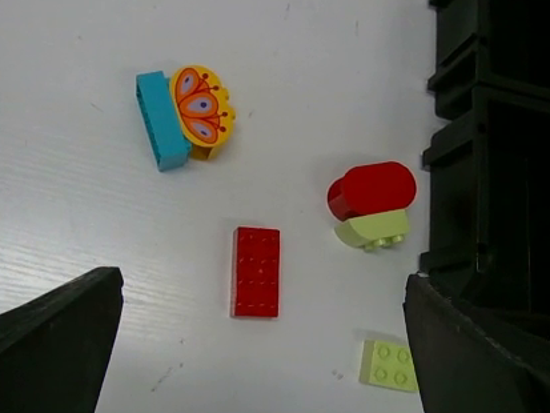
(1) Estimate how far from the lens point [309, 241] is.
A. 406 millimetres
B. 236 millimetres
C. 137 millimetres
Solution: A. 406 millimetres
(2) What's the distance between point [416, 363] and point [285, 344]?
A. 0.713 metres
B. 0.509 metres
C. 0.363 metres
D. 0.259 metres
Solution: D. 0.259 metres
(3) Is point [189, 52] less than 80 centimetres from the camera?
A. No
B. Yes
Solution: B. Yes
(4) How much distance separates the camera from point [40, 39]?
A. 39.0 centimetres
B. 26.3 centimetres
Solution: A. 39.0 centimetres
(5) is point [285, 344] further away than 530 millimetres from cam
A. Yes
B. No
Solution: B. No
